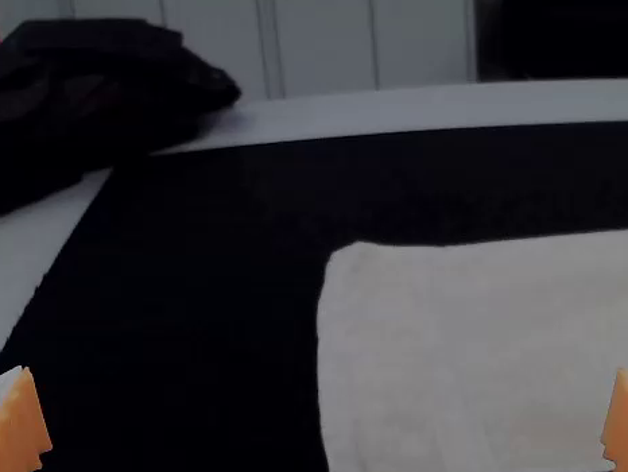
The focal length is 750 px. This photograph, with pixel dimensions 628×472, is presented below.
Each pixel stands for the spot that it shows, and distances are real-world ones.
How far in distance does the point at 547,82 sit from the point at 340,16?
2.440 metres

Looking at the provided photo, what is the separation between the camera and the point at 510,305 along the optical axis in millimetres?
496

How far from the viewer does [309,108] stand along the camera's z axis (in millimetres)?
1028

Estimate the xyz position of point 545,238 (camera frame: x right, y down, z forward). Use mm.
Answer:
(187, 1, 581)

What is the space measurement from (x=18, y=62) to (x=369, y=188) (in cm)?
48.9

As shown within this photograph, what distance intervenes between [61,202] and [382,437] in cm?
55.6

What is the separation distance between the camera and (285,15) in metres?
3.360

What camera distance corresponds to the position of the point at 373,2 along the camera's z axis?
330.9 centimetres

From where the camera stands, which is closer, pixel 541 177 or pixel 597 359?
pixel 597 359

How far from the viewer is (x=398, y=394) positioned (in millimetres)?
422

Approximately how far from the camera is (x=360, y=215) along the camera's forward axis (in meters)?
0.656

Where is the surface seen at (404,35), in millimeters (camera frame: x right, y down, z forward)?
(423, -946, 3367)

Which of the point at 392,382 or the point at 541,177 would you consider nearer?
the point at 392,382

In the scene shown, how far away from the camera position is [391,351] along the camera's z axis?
1.515 ft

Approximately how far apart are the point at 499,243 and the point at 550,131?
1.011 feet

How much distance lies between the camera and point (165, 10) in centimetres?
337.0

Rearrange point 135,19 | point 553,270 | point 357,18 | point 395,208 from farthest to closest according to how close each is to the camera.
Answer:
point 357,18
point 135,19
point 395,208
point 553,270

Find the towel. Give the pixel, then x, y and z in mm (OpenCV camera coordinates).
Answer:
(510, 363), at (119, 77, 436)
